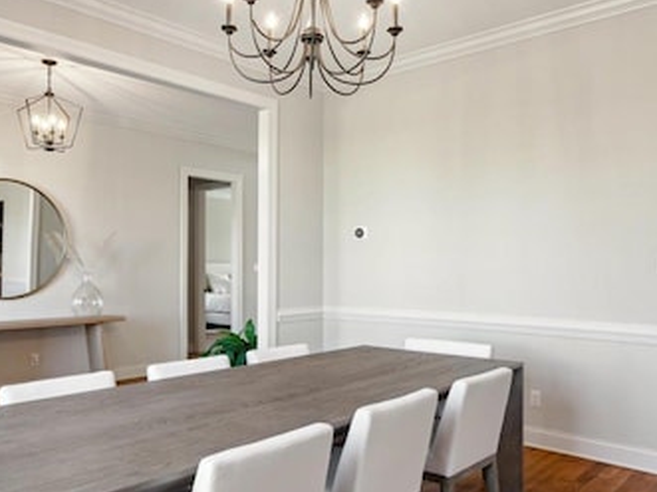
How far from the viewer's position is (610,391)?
3533 millimetres

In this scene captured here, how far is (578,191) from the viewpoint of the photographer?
12.0 ft

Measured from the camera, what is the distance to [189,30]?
3880 millimetres

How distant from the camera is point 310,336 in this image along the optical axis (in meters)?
4.81

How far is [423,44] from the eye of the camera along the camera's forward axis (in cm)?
420

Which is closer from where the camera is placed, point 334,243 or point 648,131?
point 648,131

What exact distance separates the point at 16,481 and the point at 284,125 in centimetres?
359

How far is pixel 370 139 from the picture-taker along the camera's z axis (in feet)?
15.4

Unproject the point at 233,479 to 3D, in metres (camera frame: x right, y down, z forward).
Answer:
(-0.21, 0.52, 1.33)

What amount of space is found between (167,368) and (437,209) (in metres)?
2.42

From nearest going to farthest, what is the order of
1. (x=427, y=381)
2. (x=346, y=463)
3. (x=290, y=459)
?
1. (x=290, y=459)
2. (x=346, y=463)
3. (x=427, y=381)

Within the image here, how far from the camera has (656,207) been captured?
11.1ft

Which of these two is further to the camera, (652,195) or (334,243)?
(334,243)

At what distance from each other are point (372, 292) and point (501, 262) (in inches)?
42.3

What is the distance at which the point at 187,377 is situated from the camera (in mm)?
2491

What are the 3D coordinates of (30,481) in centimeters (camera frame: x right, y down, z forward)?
(-66, 53, 134)

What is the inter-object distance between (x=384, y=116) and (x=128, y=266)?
9.53 feet

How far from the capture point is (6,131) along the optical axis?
5100 millimetres

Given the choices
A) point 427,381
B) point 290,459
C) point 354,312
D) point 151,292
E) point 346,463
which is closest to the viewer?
point 290,459

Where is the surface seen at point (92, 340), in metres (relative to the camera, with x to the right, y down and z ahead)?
(-2.11, 0.85, 5.37)

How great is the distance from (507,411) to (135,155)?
4458mm

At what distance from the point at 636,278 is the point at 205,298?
5.31 m

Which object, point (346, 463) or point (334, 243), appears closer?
point (346, 463)
